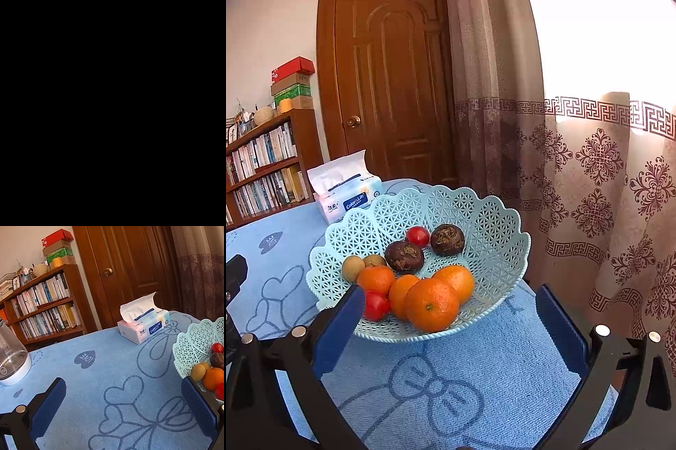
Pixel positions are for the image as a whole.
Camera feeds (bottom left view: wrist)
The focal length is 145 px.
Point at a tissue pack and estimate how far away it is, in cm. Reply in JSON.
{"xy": [143, 324], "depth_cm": 35.9}
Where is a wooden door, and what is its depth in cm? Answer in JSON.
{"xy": [125, 248], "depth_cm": 104.1}
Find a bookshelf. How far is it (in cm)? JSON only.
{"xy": [42, 304], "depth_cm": 112.9}
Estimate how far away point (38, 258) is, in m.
1.02
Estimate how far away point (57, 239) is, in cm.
87.4
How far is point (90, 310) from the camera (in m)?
1.26
